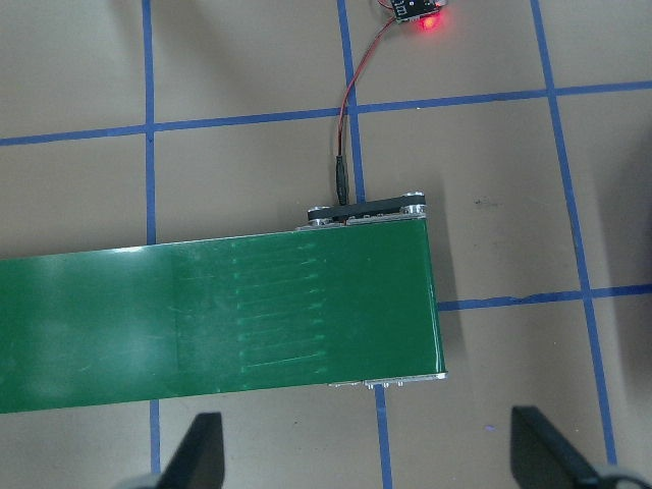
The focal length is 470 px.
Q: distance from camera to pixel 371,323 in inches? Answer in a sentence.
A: Pixel 371,323 sits about 17.4 inches away.
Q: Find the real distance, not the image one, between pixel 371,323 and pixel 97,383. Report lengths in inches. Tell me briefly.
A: Close to 10.3 inches.
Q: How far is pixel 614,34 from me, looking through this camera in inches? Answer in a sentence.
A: It's 21.8 inches away.
